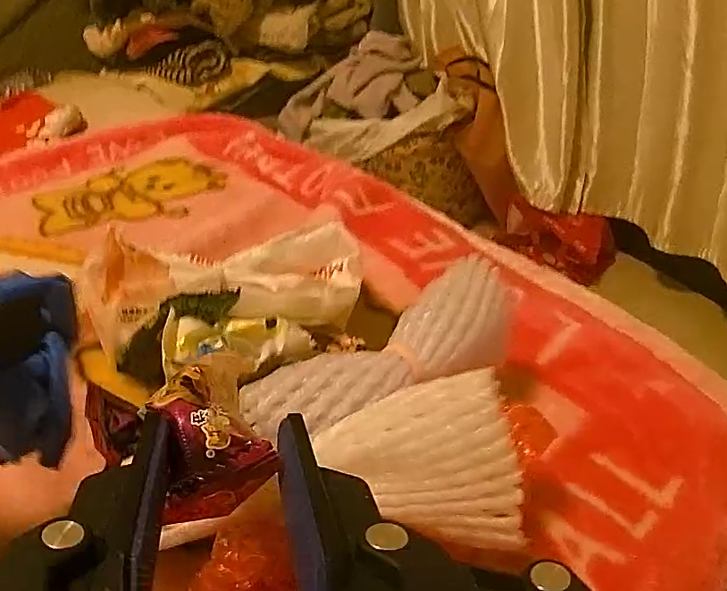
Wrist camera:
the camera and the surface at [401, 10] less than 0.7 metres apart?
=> No.
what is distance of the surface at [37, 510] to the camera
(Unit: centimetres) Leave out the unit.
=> 19.6
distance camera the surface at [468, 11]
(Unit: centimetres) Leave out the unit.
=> 149.8
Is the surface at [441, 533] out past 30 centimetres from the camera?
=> No.
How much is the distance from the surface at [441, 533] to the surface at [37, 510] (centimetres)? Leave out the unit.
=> 17.1
